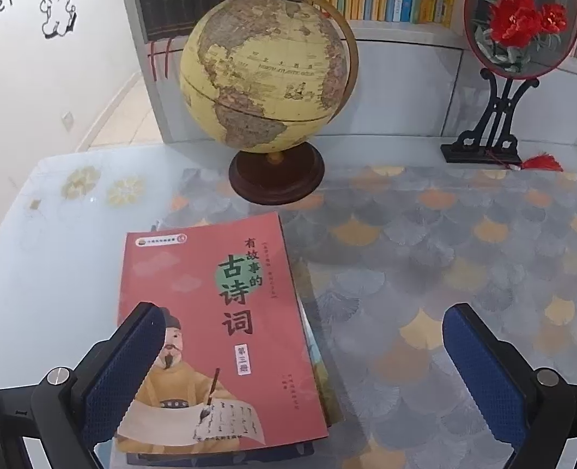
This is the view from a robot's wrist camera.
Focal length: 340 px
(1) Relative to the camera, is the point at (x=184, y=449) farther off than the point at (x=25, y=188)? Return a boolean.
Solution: false
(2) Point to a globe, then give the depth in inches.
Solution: (x=267, y=91), 11.2 inches
